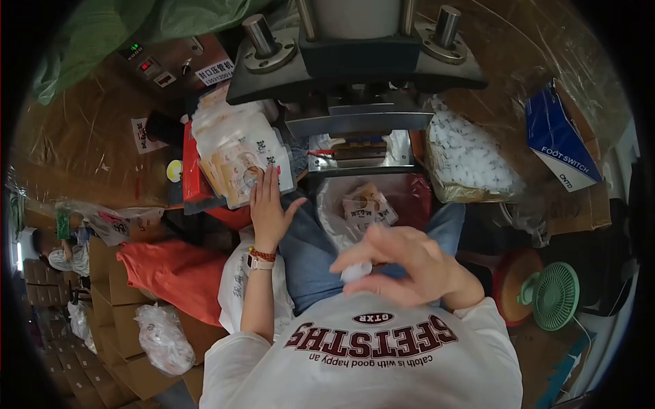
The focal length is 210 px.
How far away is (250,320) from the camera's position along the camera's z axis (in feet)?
1.19

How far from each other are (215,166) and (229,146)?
0.05 m

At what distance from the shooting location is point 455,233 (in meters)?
0.53

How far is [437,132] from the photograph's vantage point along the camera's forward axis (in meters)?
0.36

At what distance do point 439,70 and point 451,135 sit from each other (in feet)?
0.89

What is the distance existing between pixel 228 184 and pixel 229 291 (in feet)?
0.95

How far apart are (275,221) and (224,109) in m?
0.28

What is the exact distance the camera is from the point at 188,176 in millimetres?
423

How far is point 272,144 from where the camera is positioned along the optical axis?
431 millimetres

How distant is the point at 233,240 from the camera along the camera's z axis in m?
1.18

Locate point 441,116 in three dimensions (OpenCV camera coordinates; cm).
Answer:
(23.8, -19.5, 35.3)

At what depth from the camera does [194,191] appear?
41.8cm

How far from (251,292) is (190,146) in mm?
380

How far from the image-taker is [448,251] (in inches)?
20.21

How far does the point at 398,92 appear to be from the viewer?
24.2 cm

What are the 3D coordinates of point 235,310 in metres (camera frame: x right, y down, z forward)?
(-0.242, 0.268, 0.487)

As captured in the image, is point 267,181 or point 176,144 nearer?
point 267,181

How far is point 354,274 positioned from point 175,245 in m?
0.61

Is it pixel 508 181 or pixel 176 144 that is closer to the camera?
pixel 508 181

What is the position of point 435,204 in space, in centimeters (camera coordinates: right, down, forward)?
(34.1, -2.3, 59.0)
